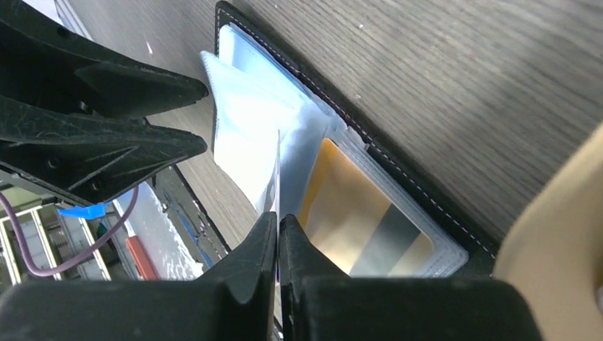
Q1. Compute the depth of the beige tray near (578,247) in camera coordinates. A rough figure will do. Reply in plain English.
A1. The beige tray near (578,247) sits about 9 cm away.

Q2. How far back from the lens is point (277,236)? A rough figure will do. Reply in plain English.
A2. Close to 12 cm.

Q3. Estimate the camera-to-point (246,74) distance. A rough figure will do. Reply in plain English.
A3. I'd estimate 16 cm.

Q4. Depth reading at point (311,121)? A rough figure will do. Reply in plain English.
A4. Close to 14 cm.

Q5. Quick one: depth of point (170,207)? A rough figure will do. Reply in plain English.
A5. About 40 cm.

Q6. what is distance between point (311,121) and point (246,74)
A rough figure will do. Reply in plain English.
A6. Roughly 5 cm.

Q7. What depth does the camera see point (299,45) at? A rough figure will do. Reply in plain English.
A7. Looks like 14 cm.

